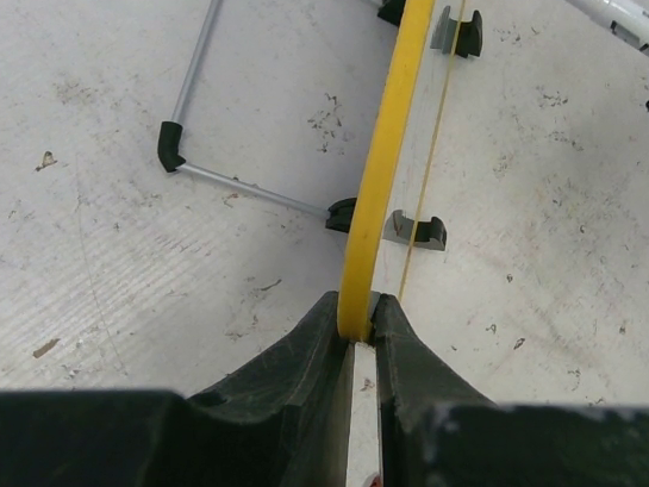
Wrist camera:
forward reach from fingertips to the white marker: 6.6 cm
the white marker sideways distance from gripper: 7.2 cm to the right
